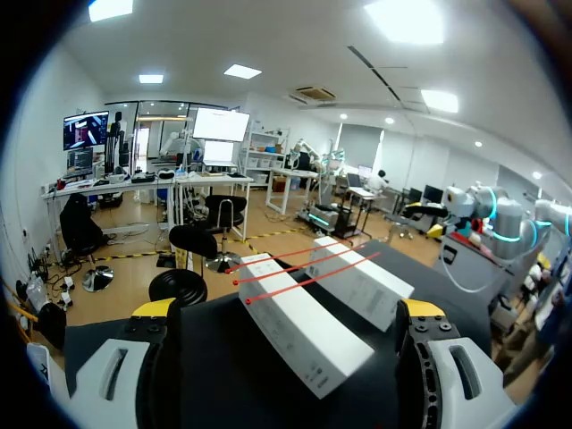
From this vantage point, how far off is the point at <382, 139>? About 4.89 meters.
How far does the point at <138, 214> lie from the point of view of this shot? I'd estimate 2.32 meters.
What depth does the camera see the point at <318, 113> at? It's roughly 5.12 meters from the lens.
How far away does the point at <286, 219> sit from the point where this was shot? Its depth is about 3.18 meters.
